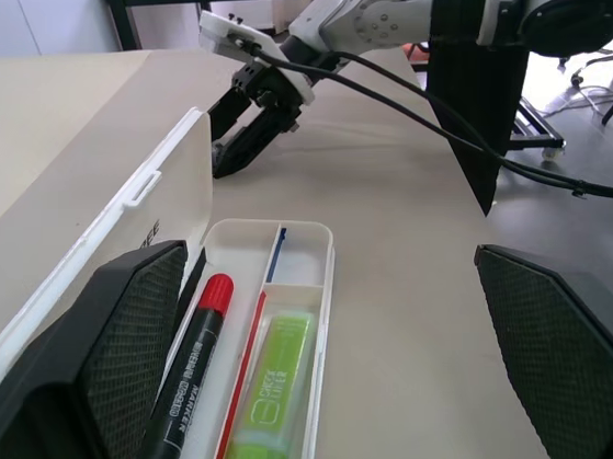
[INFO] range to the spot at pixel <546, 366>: 7.4 cm.
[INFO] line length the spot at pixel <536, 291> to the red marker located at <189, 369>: 17.4 cm.
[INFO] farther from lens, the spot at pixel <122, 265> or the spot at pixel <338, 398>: The spot at pixel <338, 398>.
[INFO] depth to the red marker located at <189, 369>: 21.0 cm.
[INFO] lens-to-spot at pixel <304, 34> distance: 36.7 cm.
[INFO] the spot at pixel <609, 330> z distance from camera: 6.3 cm.
